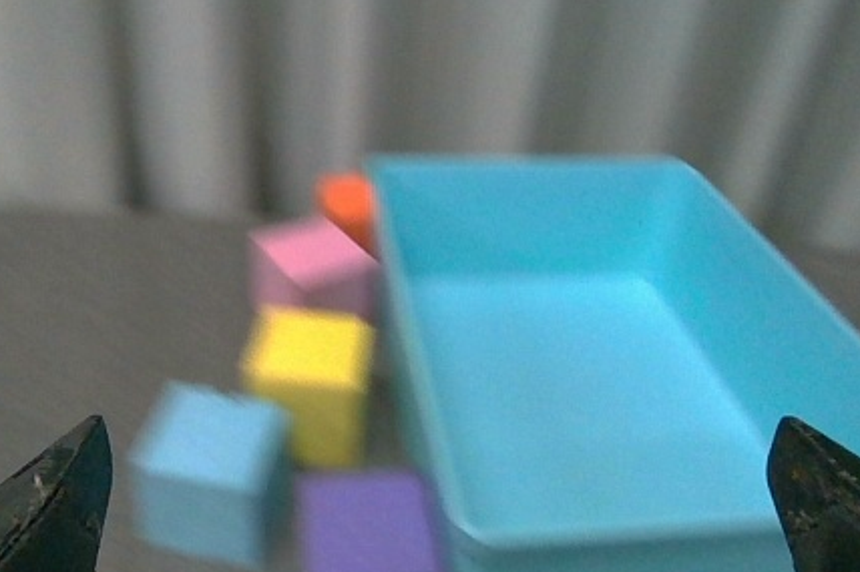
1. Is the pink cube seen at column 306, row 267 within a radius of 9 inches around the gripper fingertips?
No.
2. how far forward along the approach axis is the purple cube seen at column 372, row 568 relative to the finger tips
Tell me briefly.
The purple cube seen at column 372, row 568: 5.8 inches.
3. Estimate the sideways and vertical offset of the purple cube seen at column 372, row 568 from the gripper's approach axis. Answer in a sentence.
To line the gripper up with the purple cube seen at column 372, row 568 in its own frame, it should move 0.1 inches left and 8.2 inches down.
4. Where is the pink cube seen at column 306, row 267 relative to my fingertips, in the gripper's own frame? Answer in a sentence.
In the gripper's own frame, the offset from the fingertips to the pink cube seen at column 306, row 267 is 1.6 inches left, 7.0 inches down and 13.4 inches forward.
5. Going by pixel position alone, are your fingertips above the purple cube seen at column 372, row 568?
Yes.
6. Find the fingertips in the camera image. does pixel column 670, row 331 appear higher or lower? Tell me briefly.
Pixel column 670, row 331 is higher in the camera image.
